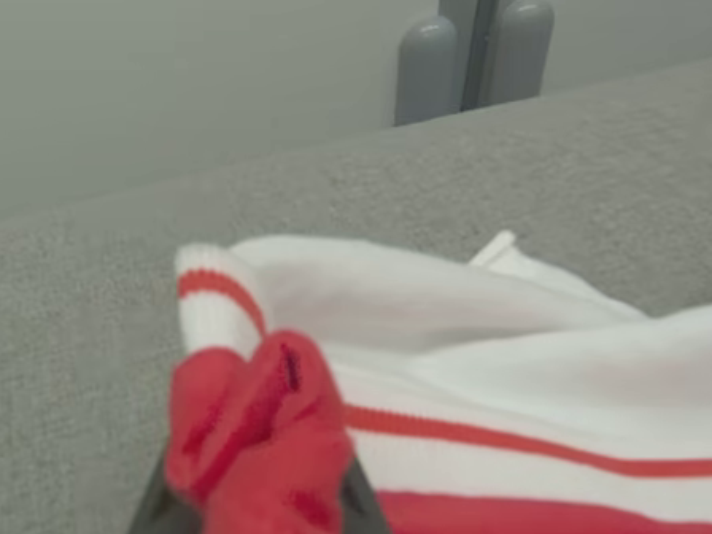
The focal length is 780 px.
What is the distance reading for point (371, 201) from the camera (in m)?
0.232

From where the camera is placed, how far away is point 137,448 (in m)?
0.163

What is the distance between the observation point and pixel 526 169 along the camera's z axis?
0.240m

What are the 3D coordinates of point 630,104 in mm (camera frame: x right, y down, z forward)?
(87, -51, 265)

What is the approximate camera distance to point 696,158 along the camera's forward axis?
0.240 m

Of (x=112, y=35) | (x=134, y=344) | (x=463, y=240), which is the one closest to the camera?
(x=134, y=344)

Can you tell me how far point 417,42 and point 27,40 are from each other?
233mm

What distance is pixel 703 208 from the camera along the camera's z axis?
0.221 m

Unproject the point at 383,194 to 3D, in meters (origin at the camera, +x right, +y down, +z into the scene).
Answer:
(0.008, -0.021, 0.234)

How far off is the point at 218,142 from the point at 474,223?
328mm

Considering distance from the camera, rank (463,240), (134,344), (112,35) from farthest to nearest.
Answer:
1. (112,35)
2. (463,240)
3. (134,344)

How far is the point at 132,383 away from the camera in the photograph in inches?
7.01

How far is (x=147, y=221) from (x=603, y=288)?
0.126 meters

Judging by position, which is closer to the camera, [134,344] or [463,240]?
[134,344]

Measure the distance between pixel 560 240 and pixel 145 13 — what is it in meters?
0.321

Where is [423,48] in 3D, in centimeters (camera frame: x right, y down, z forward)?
(4.1, -13.6, 51.2)

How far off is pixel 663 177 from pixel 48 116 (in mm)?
371

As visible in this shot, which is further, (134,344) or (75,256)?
(75,256)

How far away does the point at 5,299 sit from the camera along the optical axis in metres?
0.205

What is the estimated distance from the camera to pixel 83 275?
0.691 feet

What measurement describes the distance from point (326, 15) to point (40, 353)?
1.125 ft

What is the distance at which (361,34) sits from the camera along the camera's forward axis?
0.495m
